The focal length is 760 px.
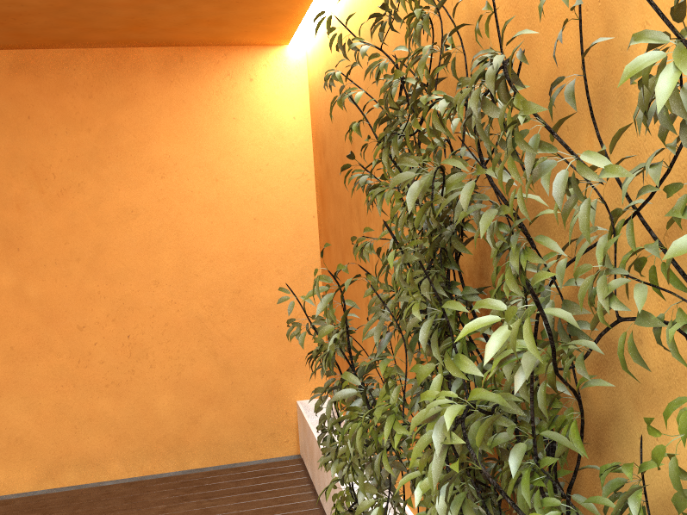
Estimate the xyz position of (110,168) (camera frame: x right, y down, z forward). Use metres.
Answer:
(-1.60, -0.62, 5.34)

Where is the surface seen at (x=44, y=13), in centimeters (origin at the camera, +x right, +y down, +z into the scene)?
(-166, -136, 430)

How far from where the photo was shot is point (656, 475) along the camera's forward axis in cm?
153

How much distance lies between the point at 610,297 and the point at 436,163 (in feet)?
2.13

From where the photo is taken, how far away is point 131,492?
17.0 ft

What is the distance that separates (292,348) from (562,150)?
4.06 meters

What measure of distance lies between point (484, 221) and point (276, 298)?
13.7 ft

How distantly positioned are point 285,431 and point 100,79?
2817mm

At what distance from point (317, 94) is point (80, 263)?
2.00m

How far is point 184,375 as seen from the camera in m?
5.52

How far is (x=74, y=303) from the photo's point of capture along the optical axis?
5.35m

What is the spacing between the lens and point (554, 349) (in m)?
1.20

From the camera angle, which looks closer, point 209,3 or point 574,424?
point 574,424

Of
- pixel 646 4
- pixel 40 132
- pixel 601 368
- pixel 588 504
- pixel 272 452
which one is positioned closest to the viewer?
pixel 646 4

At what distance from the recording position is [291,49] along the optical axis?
551 centimetres

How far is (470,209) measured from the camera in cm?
158

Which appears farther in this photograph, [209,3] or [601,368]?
[209,3]

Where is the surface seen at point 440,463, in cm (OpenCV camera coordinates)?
(16, 34, 125)

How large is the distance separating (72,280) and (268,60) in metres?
2.06

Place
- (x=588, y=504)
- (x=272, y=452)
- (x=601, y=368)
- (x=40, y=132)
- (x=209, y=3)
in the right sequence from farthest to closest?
(x=272, y=452) → (x=40, y=132) → (x=209, y=3) → (x=601, y=368) → (x=588, y=504)

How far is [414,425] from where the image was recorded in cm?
132

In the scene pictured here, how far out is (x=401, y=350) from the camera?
3.49 meters
